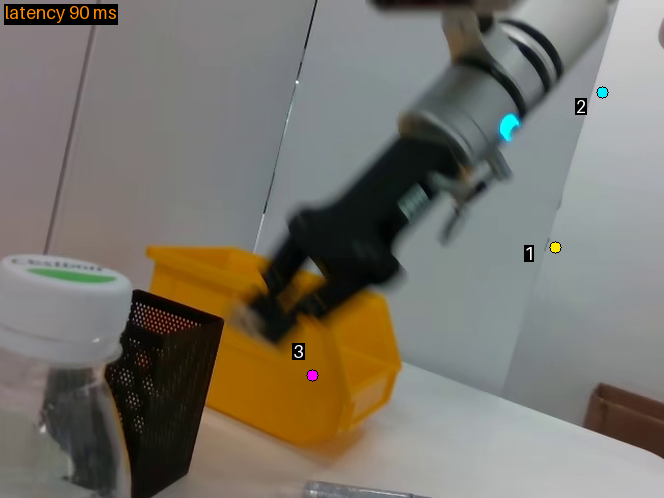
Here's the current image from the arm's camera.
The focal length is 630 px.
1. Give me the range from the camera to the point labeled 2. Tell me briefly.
The scene depth at the point labeled 2 is 2.5 metres.
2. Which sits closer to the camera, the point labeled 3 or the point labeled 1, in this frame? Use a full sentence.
The point labeled 3 and the point labeled 1 differ in depth, and the closer of them is the point labeled 3.
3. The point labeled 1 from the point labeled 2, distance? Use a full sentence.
The distance separating the point labeled 1 and the point labeled 2 is roughly 0.6 metres.
